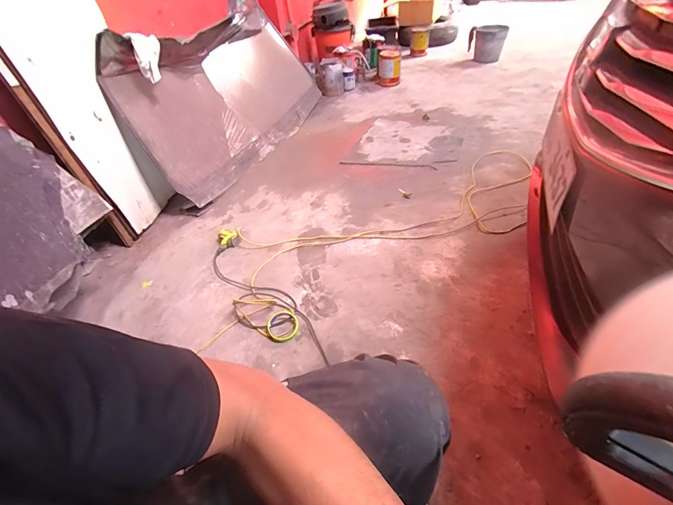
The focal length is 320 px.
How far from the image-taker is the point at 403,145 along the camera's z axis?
5.863 feet

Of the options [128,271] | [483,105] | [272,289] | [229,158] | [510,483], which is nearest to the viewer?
[510,483]

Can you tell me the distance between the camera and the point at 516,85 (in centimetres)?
235.8

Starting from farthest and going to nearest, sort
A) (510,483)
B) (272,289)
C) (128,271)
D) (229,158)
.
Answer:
(229,158) > (128,271) > (272,289) > (510,483)

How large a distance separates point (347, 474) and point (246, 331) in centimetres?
79.7

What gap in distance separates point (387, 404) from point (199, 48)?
1.867m

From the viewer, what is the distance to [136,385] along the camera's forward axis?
19.9 centimetres

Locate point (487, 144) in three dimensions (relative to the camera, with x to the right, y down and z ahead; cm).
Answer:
(81.8, -58.5, 173.9)

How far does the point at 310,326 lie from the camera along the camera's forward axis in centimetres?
96.3

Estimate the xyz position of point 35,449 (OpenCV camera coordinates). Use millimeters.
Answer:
(-137, 90, 146)

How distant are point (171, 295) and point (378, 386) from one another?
1.010 meters

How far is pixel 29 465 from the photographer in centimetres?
14.3

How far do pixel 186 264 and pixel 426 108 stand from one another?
182.0 centimetres

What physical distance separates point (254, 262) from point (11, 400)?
3.530 feet

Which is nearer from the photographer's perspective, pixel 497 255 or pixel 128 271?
pixel 497 255

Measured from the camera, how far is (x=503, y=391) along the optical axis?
779mm

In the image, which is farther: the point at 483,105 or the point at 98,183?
the point at 483,105

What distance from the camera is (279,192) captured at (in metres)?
1.536

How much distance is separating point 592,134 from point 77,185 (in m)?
1.437

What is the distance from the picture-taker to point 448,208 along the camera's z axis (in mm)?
1338

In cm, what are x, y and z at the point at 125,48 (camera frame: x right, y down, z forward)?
(-80.9, -78.1, 122.7)

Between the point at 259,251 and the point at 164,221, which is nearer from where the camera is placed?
the point at 259,251

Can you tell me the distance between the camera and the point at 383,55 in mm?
2451
